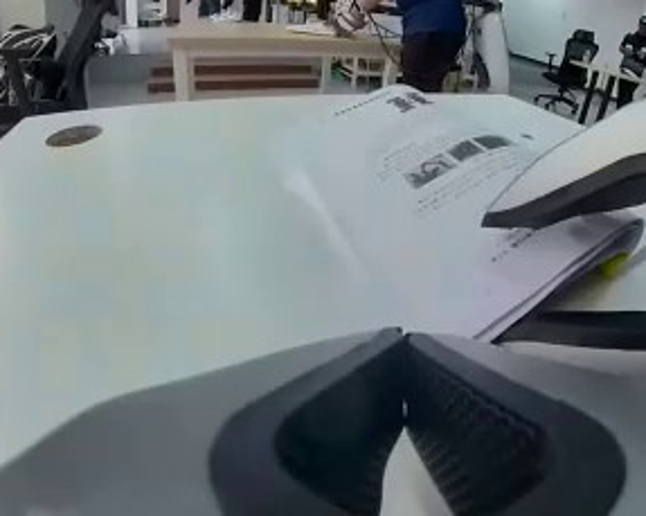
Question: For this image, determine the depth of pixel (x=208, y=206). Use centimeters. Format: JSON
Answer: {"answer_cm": 22.6}

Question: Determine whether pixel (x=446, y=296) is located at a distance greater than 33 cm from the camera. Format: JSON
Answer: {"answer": false}

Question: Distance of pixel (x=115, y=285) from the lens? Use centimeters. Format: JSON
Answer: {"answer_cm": 17.1}

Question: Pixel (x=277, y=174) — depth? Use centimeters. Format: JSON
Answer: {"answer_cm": 26.0}

